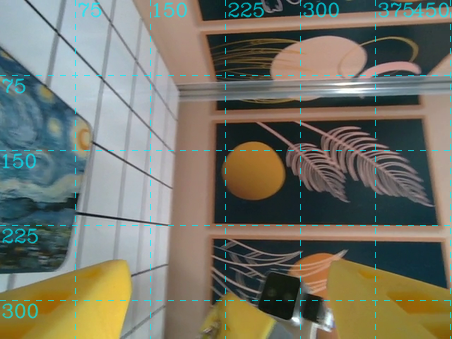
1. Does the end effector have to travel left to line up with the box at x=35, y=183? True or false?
True.
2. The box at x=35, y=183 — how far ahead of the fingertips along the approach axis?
Approximately 0.098 meters.
